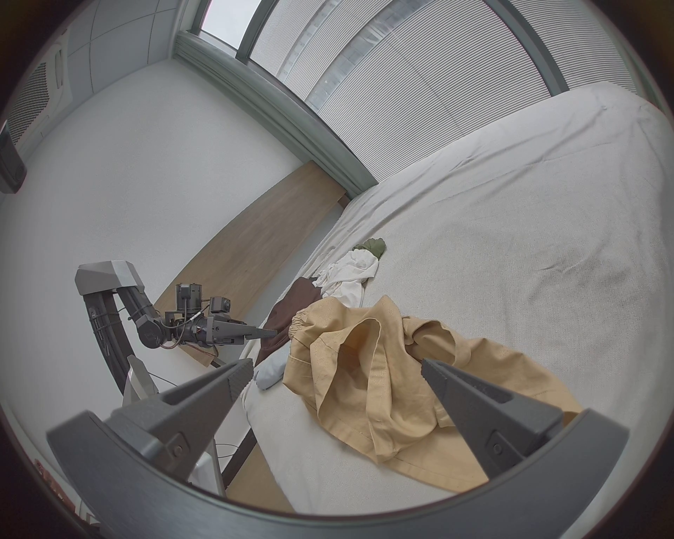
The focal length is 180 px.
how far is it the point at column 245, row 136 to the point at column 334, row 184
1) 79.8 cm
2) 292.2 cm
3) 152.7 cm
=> 1
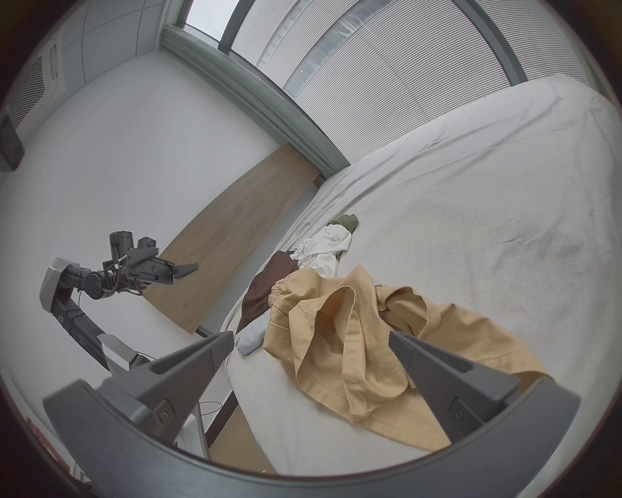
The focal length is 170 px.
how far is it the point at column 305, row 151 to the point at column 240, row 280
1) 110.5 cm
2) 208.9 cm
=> 1
